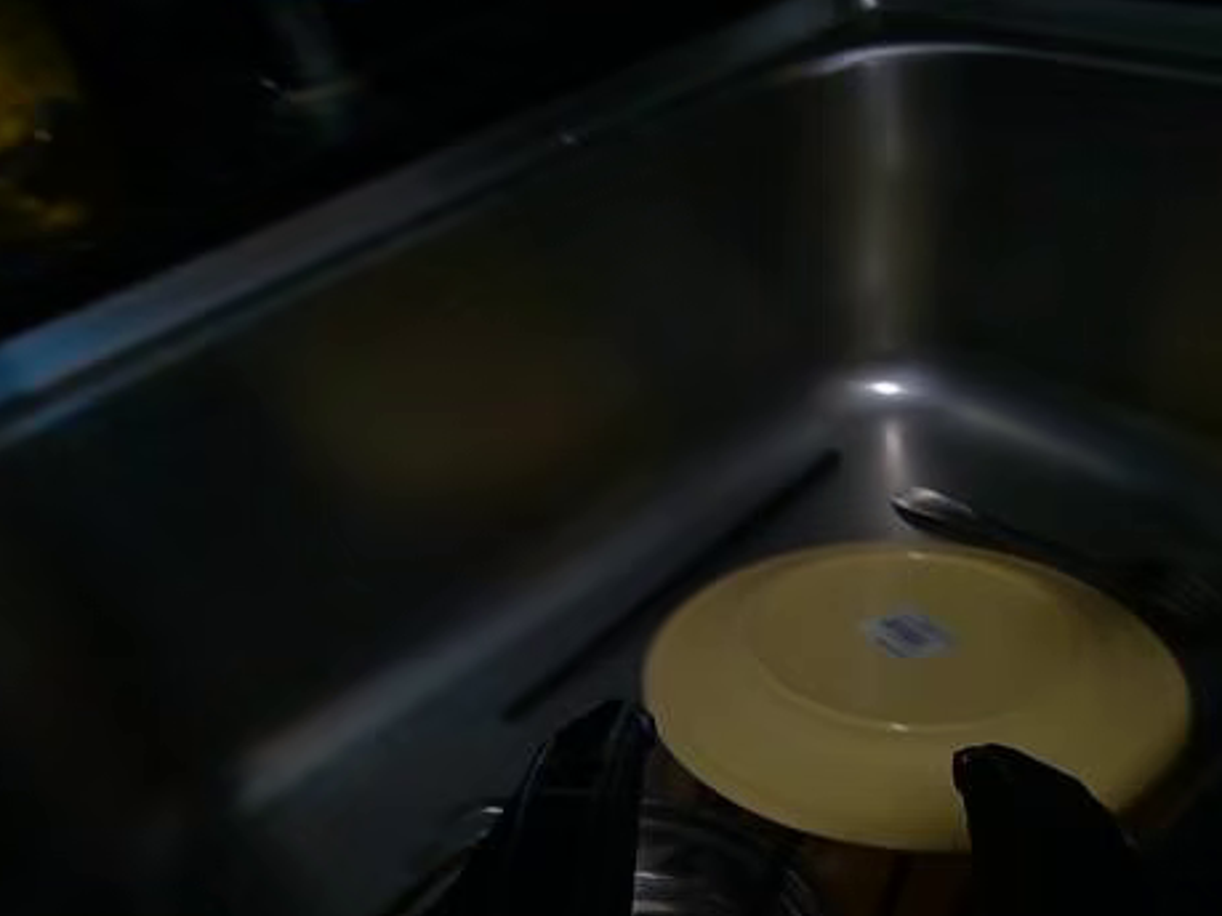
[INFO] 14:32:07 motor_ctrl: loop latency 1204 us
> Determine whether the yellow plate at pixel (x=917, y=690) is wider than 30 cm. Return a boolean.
false
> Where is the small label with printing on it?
The small label is on the underside of the plate.
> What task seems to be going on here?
The gripper seems to be handling dishes in a sink.
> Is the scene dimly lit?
Yes, it is quite dark.
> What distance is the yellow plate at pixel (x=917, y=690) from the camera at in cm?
40.1 cm
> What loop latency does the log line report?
The log line reports a loop latency of 1204 us.
